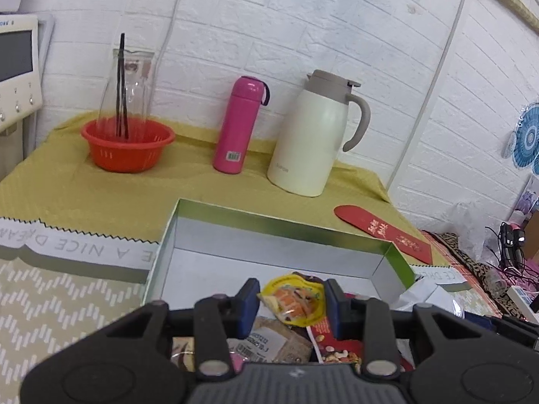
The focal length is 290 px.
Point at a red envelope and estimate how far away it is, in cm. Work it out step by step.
Position in the image: (382, 231)
Opposite edges: (337, 206), (432, 257)
Span in the image = sqrt((432 - 337)**2 + (257 - 206)**2) = 108 px
True span ~ 22.9 cm
Depth = focal length * true span / span in the image = 290 * 22.9 / 108 = 61.5 cm
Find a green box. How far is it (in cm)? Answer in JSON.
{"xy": [290, 225], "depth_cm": 32.7}
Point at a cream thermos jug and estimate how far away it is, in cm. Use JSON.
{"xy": [312, 133], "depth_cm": 54.6}
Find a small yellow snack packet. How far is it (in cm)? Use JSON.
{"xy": [295, 299], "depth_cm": 14.5}
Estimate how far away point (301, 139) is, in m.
0.554
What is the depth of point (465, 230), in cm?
90.1
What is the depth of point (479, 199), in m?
0.993
